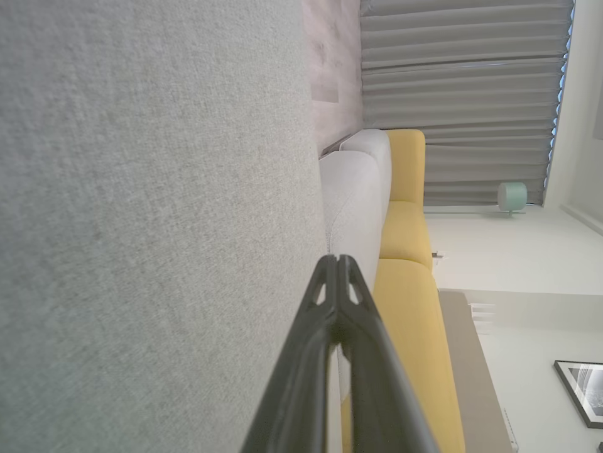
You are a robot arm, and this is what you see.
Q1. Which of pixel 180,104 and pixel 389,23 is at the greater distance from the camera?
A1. pixel 389,23

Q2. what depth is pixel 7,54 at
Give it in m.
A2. 0.097

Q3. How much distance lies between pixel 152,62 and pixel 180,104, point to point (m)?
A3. 0.021

